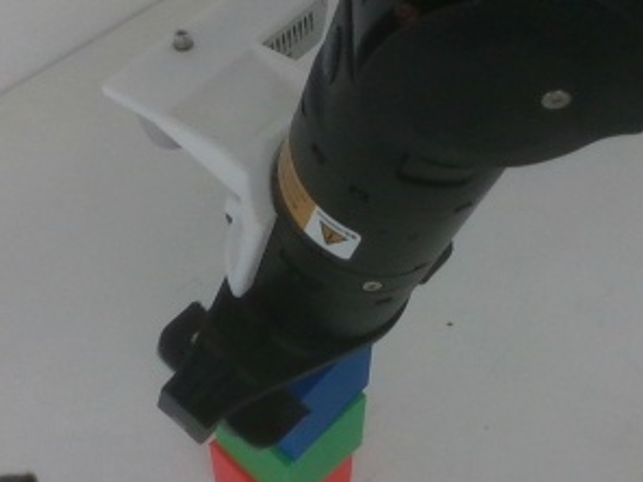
Depth order question: does the spot at (x=531, y=448) come after the spot at (x=622, y=27) going away from the camera? (Y/N)

Y.

How far away from the viewer does the spot at (x=544, y=96) sit? In centimeters, please.

It's 20.1 centimeters away.

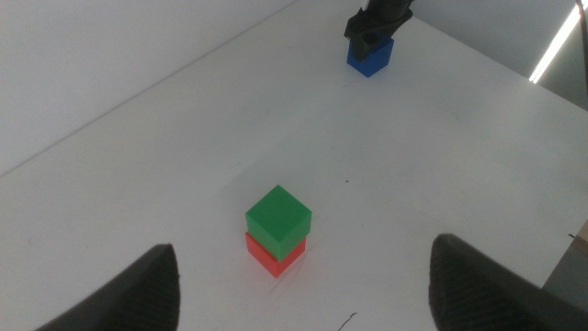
Depth order question: does the spot at (x=487, y=248) come after the spot at (x=274, y=154) going away from the camera? (Y/N)

N.

How far away from the viewer does the spot at (x=172, y=167) sit? In centimeters, please.

It's 62.4 centimeters away.

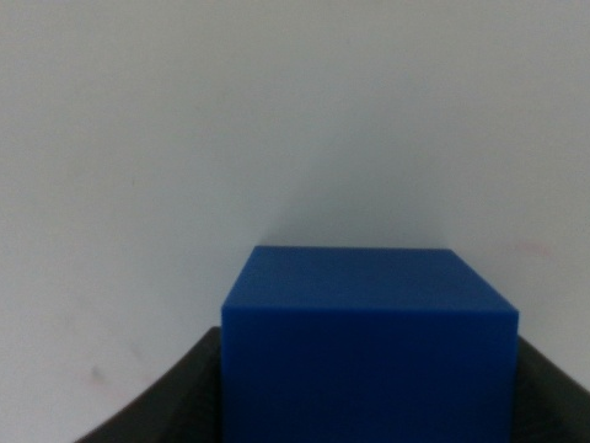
How far away from the viewer does the spot at (x=368, y=165) sit? In centimeters, please.

It's 15.3 centimeters away.

